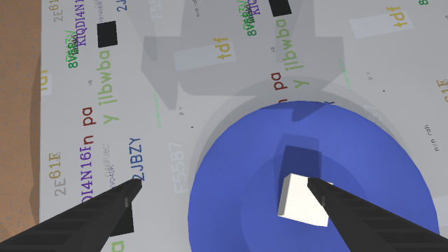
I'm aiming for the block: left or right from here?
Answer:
Relative to the end effector, the block falls on the right.
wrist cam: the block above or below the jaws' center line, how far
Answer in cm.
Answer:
Seen from the wrist camera, the block sits off the gripper axis vertically, at 2.5 cm down.
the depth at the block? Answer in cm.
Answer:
Relative to the camera, the block sits at a depth of 19.0 cm.
